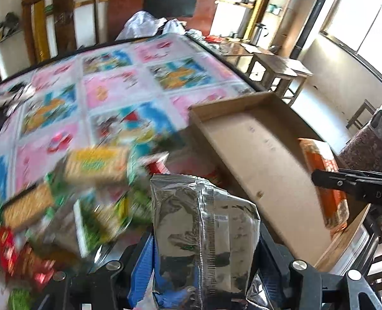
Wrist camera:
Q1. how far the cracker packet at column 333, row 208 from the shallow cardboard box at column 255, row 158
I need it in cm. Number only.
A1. 14.9

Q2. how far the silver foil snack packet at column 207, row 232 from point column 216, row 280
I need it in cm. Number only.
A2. 2.4

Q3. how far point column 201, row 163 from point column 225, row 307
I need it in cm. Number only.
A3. 21.9

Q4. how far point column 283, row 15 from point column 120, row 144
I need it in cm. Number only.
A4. 283.8

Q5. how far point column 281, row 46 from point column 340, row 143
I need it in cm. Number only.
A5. 163.0

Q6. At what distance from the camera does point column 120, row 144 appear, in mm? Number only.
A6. 278

